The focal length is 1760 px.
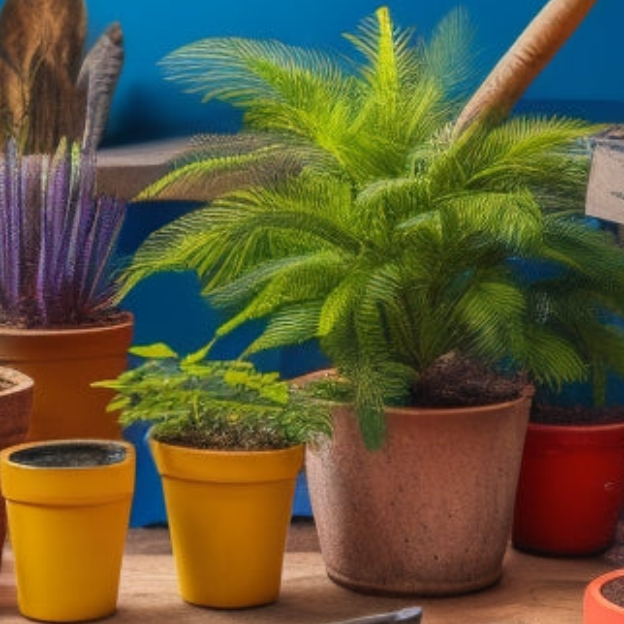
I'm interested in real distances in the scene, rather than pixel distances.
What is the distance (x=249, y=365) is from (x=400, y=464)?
0.49ft

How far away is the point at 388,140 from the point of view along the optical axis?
1504 mm

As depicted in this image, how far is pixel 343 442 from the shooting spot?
1.45 metres

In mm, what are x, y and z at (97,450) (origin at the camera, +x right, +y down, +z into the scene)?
(-171, 111, 1410)

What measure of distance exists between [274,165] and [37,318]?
30 cm

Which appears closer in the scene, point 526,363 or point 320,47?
point 526,363

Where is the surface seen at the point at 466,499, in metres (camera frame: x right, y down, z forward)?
(0.13, 0.15, 1.45)

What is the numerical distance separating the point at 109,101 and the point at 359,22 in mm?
493

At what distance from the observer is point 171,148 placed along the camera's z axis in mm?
2872

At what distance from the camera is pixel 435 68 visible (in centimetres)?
158

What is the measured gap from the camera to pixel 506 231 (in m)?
1.38

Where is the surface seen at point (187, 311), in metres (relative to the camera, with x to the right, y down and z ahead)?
(-0.22, 0.00, 3.13)

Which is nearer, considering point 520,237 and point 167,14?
point 520,237

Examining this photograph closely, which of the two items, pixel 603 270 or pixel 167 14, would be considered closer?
pixel 603 270

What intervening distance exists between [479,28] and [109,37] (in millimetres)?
647

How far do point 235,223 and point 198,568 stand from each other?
0.95ft

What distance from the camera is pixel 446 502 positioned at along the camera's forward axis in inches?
56.8

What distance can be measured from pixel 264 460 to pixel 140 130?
1.80m

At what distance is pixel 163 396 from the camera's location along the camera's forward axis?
4.67 feet

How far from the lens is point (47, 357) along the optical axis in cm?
166

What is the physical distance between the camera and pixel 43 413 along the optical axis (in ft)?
5.48
